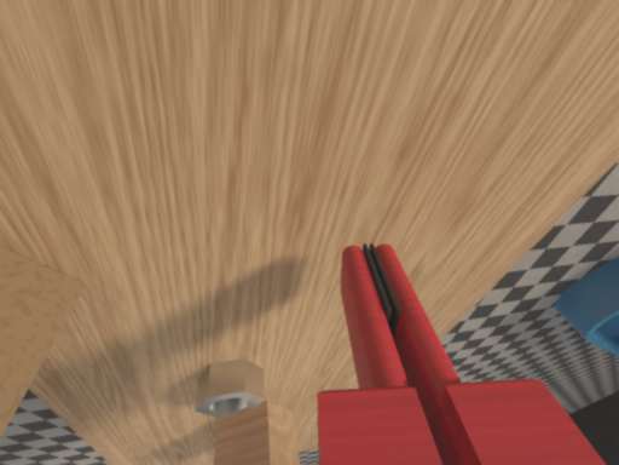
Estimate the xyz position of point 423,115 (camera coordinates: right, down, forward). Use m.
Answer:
(0.032, -0.033, 0.076)

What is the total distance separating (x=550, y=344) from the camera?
0.23m

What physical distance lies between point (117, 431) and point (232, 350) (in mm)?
129

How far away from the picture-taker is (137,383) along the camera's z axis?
0.15 meters

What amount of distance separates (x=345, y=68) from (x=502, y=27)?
3.9 cm

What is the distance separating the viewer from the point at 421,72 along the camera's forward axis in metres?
0.07

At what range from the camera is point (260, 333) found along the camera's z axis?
0.14 meters

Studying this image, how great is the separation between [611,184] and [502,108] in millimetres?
74

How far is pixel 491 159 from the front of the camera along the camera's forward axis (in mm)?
90

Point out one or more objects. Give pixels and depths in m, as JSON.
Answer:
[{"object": "nut", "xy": [230, 385], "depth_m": 0.139}]

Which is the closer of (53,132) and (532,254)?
(53,132)

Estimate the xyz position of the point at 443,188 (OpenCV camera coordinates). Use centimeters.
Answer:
(4.7, -1.5, 9.4)

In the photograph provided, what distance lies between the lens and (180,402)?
0.17 meters

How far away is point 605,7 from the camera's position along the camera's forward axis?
2.59 inches

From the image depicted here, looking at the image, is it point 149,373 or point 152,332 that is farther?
point 149,373

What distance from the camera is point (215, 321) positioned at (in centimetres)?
12.3

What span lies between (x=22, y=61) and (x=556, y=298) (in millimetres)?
255

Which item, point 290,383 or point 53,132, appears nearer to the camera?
point 53,132
